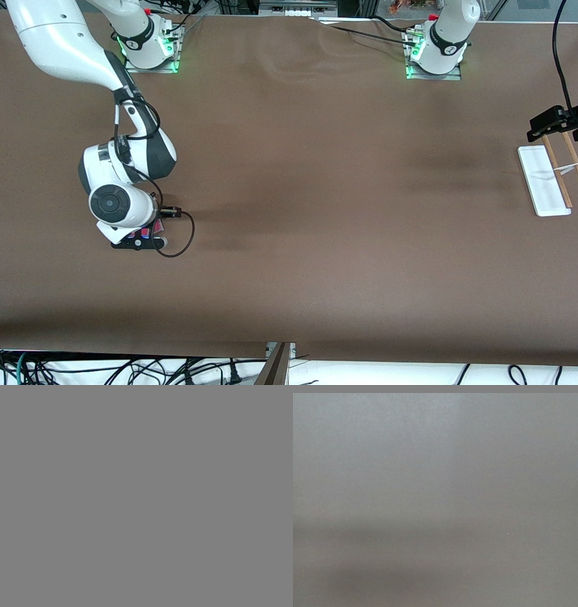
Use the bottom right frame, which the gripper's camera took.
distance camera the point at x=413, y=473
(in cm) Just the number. 56.4
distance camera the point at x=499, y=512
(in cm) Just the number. 59.4
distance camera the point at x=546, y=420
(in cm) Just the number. 58.1
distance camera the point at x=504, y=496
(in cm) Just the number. 59.1
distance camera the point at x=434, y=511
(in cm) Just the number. 57.8
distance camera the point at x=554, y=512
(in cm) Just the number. 60.7
